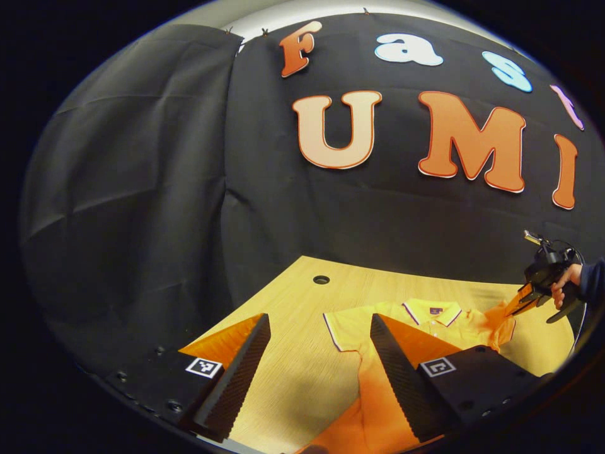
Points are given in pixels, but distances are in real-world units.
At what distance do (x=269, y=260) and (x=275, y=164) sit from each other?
0.444 metres

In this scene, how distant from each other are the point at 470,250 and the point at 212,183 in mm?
969

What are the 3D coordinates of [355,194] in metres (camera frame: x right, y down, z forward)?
(0.176, -0.124, 0.648)

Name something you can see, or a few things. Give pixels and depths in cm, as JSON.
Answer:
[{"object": "shirt", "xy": [470, 328], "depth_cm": 30.2}, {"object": "table", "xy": [293, 296], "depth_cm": 54.7}]

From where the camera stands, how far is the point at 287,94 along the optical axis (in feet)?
2.074

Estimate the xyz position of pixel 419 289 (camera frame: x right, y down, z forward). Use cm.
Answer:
(37.3, 22.9, 54.1)

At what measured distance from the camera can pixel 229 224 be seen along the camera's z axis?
0.769 m

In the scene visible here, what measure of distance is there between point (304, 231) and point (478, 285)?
72.2 cm

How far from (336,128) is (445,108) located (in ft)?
1.226

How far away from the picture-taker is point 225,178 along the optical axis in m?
0.751

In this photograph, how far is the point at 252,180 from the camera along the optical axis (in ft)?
2.448

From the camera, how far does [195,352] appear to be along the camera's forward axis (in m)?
0.081

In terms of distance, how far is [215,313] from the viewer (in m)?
0.749

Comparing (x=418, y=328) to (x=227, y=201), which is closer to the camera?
(x=418, y=328)

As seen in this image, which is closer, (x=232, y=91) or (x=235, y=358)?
(x=235, y=358)

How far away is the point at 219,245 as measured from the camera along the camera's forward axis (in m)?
0.762

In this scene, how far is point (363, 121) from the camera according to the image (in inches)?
21.41
